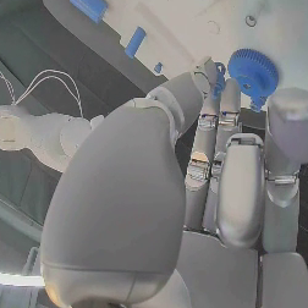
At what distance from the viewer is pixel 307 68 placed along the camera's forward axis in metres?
0.099

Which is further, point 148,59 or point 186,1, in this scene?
point 148,59

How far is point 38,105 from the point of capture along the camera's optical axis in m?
1.095

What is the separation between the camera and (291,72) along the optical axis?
0.385 ft

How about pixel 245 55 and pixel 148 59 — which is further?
pixel 148 59

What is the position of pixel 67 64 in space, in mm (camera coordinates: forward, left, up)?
(1233, 750, 593)

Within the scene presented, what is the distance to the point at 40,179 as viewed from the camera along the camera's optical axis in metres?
1.213

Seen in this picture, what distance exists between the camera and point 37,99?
1.093 meters

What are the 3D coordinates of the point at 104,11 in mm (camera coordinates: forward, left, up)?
(252, 96, 205)

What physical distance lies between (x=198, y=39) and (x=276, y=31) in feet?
0.325

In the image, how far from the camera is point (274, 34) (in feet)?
0.330

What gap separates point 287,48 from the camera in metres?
0.101

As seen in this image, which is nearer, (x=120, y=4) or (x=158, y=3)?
(x=158, y=3)

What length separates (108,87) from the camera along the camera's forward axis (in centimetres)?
133.3

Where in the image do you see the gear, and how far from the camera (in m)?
[253, 73], 0.138 m

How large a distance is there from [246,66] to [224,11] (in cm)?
4.9

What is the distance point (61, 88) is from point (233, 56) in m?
1.360

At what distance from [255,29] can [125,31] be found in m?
0.252
